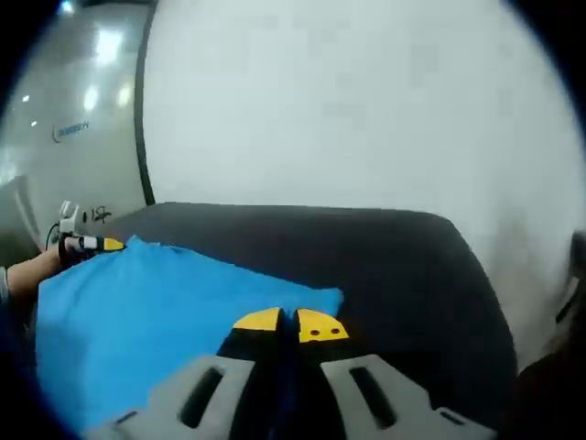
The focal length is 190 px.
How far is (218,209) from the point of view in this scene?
1.753 feet

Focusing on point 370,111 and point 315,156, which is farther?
point 315,156

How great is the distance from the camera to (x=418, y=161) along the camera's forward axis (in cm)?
32.6

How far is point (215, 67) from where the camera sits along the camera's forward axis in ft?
1.46

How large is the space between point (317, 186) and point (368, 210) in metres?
0.14

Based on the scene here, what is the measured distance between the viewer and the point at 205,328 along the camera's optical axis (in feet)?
0.36

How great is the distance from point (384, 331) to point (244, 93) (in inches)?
22.76

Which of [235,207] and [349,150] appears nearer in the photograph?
[349,150]

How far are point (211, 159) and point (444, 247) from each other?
651mm

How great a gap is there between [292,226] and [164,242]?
0.26 m

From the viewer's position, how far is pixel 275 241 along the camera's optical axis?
0.29 meters

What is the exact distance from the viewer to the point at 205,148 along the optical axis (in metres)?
0.58

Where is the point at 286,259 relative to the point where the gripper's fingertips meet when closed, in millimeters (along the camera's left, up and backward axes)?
(18, 4, -112)

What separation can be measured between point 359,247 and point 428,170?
0.25 m

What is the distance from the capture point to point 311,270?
0.692 feet

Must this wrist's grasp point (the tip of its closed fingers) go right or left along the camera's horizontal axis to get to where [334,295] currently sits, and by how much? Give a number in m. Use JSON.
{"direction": "right", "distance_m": 0.027}

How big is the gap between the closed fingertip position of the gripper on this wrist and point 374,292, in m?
0.08

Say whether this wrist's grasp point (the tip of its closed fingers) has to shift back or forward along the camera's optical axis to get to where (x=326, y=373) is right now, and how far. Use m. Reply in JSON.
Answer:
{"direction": "back", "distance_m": 0.078}

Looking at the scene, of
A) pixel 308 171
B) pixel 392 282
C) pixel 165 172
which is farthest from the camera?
pixel 165 172

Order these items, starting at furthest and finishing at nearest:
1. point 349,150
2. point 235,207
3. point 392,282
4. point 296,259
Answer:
point 235,207 → point 349,150 → point 296,259 → point 392,282

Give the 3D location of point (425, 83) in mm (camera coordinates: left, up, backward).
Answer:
(-276, 278, -251)

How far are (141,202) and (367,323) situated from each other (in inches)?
46.83

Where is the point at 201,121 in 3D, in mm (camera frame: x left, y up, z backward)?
(303, 330, -546)

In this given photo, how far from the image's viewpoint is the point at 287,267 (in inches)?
8.77

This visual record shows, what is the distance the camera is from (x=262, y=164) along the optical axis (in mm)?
501

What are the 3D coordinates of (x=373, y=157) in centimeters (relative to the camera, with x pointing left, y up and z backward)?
(-17.3, 13.1, -37.1)

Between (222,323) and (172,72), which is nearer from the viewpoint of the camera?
(222,323)
